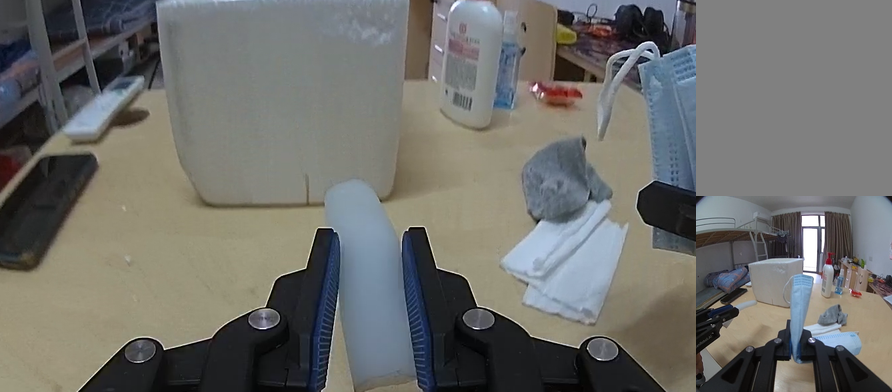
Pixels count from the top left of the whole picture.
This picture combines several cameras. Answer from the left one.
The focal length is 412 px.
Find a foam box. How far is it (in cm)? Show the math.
Location: (286, 91)
Endpoints: (165, 91), (403, 91)
Size in pixels = 403 - 165 = 238 px
True size ≈ 16.8 cm
Distance from the camera = focal length * true size / size in pixels = 412 * 16.8 / 238 = 29.1 cm
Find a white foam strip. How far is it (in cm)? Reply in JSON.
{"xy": [370, 271], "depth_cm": 12.1}
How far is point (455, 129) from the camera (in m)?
0.465
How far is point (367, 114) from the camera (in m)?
0.292
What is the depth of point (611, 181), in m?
0.366
